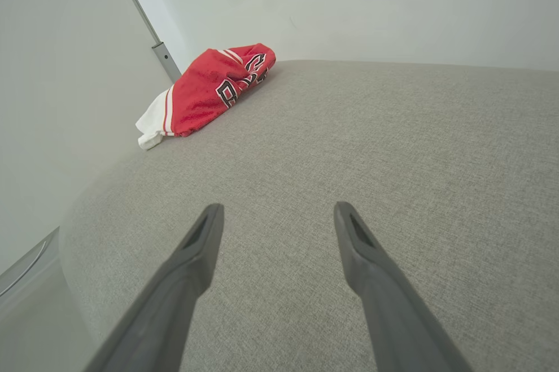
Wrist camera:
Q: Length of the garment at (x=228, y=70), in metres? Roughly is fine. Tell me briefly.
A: The overall length of the garment at (x=228, y=70) works out to 0.26 m.
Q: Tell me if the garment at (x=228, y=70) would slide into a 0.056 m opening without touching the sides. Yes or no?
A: No
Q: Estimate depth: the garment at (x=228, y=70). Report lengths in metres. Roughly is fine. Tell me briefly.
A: Looking through the camera, the garment at (x=228, y=70) is about 0.37 m away.
